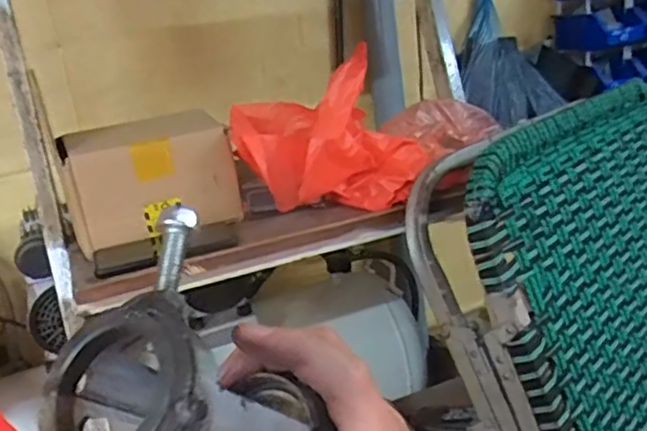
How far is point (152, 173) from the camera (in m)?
0.750
